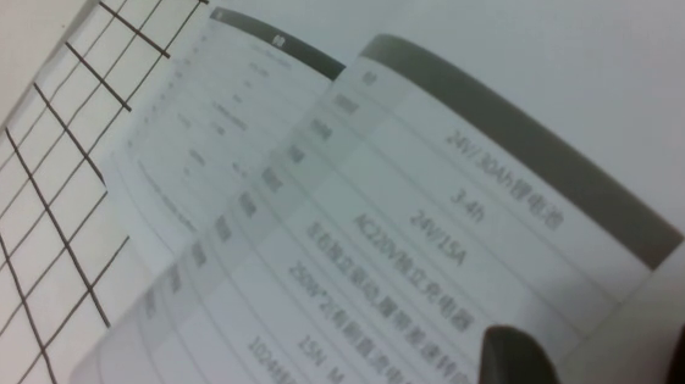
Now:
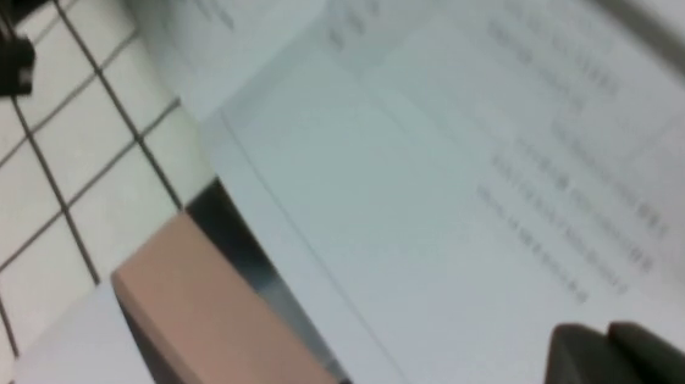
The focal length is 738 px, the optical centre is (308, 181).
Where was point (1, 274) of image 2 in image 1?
out of view
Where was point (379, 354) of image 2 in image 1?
out of view
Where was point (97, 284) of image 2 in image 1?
out of view
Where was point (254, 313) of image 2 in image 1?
out of view
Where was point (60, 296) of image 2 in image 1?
out of view
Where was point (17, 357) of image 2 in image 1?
out of view
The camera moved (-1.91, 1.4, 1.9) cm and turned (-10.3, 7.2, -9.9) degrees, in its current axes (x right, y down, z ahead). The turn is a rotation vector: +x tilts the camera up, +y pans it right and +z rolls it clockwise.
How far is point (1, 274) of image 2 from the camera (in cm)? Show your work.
Same point in image 1: out of view, so can't triangulate
Depth by eye: about 31.4 cm
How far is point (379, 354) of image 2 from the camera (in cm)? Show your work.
Same point in image 1: out of view, so can't triangulate
Depth by eye: about 20.5 cm
